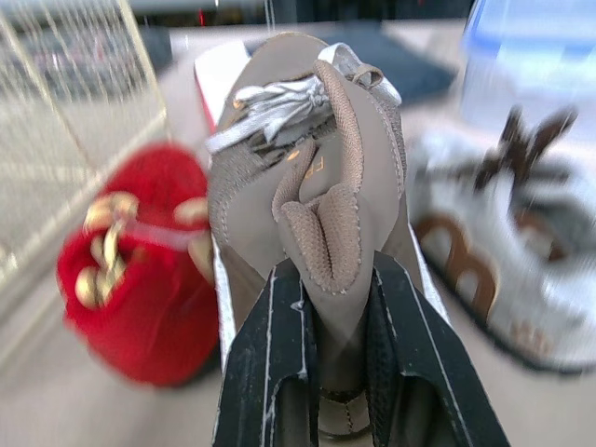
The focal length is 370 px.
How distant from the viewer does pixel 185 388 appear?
165 millimetres

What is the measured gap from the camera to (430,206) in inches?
7.69

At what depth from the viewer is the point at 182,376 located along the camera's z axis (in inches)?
6.28

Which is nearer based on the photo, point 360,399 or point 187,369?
point 360,399

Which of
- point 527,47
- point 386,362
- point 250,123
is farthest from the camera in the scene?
point 527,47

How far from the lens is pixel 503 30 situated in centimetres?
23.2

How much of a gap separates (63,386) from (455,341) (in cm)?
18.5

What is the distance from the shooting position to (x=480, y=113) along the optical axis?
0.262m

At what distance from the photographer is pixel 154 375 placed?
0.501 ft

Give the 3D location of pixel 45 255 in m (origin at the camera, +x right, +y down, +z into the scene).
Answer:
(-0.161, 0.018, 0.232)

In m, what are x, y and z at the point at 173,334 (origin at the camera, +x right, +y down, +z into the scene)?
(-0.050, 0.044, 0.147)

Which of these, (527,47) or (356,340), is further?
(527,47)

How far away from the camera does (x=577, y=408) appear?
0.140m

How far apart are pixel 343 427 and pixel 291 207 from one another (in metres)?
0.056

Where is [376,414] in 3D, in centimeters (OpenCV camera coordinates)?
(1.5, 3.6, 6.9)

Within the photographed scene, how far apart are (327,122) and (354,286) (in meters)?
0.088

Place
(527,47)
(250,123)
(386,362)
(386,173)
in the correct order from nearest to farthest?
(386,362)
(386,173)
(250,123)
(527,47)

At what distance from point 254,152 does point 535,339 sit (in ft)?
0.471

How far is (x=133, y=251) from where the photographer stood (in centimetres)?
15.4

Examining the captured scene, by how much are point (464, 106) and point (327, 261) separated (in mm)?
248

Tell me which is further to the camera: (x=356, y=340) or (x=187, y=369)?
(x=187, y=369)

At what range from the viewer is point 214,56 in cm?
36.8
